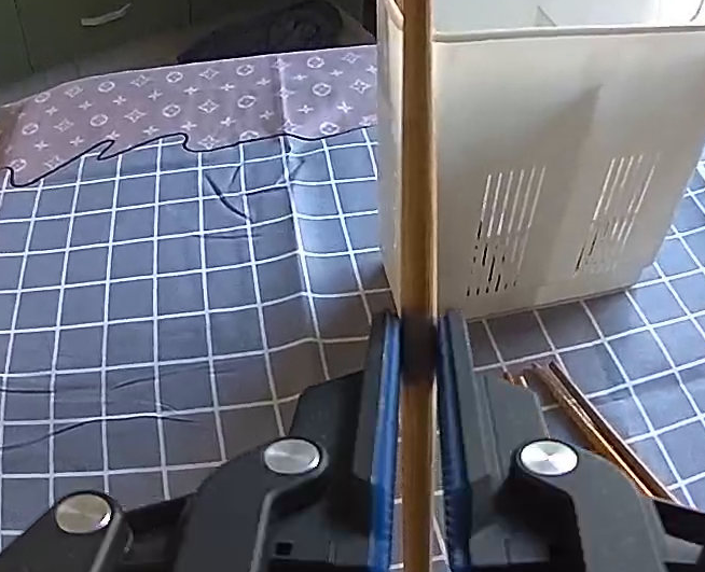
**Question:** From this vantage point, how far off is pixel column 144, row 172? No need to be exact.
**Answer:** 39 centimetres

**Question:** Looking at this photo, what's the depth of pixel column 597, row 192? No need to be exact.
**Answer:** 26 centimetres

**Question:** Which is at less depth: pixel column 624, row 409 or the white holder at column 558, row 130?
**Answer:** the white holder at column 558, row 130

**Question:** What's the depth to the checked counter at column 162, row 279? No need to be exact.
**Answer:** 34 centimetres

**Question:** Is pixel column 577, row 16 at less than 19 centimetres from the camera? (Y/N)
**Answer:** N

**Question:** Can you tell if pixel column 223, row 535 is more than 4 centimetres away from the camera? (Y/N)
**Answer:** Y

